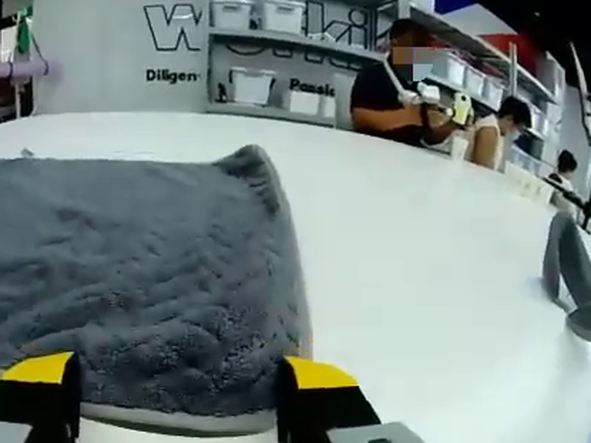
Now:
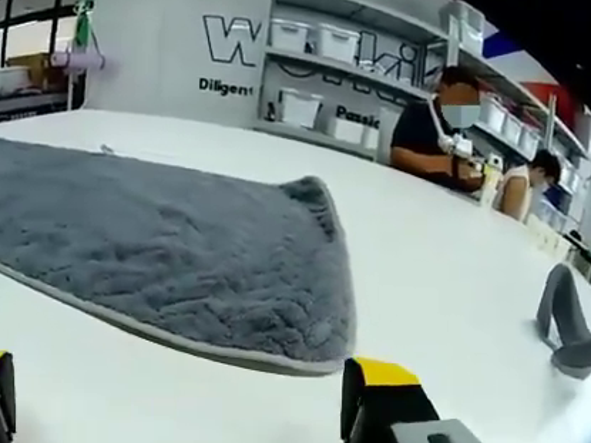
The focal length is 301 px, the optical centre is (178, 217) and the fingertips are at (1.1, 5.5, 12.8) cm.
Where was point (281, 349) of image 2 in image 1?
[177, 404]
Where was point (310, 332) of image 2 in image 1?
[227, 369]
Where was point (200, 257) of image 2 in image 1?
[86, 266]
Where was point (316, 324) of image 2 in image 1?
[238, 354]
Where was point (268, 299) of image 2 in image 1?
[169, 321]
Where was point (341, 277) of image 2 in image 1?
[284, 270]
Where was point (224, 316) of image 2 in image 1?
[96, 360]
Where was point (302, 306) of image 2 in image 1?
[214, 332]
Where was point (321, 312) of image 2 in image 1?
[248, 334]
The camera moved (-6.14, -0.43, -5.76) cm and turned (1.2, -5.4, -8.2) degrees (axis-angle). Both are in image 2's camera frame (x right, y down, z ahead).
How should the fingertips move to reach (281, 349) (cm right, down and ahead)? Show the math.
In image 1: (177, 404)
Lens distortion: too large to triangulate
Estimated depth ≈ 15.7 cm
Right of the camera ≈ 6.0 cm
Down from the camera ≈ 7.7 cm
From the fingertips = (right, down, depth) - fingertips = (6.0, 7.7, 15.7) - (1.1, 5.5, 12.8) = (4.9, 2.2, 2.9) cm
Between the fingers? no
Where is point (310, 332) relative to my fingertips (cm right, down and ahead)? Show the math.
In image 1: (227, 369)
Lens distortion: too large to triangulate
Estimated depth ≈ 16.6 cm
Right of the camera ≈ 8.2 cm
Down from the camera ≈ 7.2 cm
From the fingertips = (right, down, depth) - fingertips = (8.2, 7.2, 16.6) - (1.1, 5.5, 12.8) = (7.1, 1.7, 3.8) cm
Between the fingers? no
